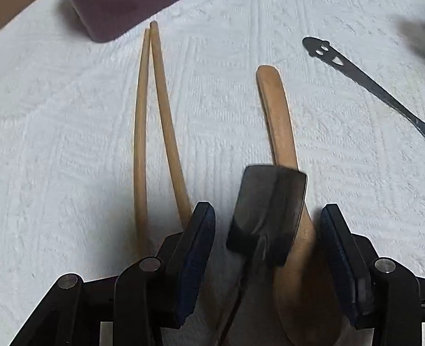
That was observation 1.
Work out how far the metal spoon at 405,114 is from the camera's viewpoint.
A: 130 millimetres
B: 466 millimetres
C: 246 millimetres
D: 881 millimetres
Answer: A
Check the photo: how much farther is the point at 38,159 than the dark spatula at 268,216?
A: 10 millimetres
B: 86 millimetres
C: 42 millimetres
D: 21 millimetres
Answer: C
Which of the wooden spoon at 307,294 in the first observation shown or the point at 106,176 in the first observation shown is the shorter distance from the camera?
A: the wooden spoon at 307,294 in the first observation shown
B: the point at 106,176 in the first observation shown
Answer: A
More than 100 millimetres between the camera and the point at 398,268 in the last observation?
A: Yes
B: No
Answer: B
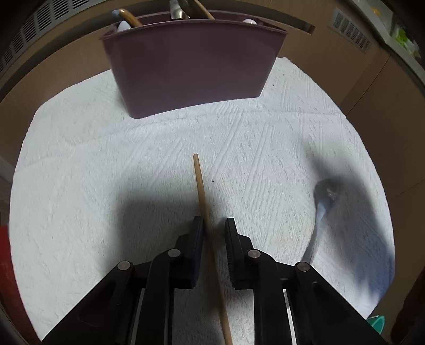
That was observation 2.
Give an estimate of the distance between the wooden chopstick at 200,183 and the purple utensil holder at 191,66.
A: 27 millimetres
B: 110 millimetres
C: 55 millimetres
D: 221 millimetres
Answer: B
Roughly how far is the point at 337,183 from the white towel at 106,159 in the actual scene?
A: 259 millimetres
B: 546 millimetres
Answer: A
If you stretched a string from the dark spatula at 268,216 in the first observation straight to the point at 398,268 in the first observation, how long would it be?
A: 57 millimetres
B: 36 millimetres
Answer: A
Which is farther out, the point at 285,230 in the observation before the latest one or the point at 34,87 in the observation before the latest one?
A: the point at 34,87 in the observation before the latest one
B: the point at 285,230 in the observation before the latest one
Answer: A
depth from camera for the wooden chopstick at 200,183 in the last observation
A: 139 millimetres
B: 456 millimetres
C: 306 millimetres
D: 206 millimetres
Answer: A
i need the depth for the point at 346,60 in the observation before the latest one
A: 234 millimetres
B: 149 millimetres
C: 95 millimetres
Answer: B
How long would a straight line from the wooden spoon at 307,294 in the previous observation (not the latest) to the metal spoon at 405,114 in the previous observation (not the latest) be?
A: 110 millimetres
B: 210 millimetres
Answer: A
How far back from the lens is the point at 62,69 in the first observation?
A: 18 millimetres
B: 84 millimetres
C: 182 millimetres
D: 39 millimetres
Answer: C
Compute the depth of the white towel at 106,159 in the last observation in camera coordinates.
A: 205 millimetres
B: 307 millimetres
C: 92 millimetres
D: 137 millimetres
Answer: D
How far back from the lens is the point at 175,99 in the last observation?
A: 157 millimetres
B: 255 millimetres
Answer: A
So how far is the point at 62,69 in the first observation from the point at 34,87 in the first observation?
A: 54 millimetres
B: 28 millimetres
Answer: B
